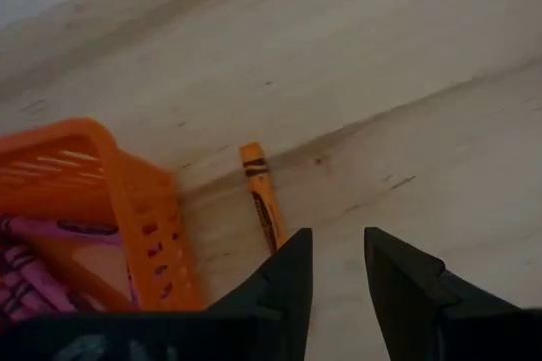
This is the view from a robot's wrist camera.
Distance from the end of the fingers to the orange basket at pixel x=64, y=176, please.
9.9 centimeters
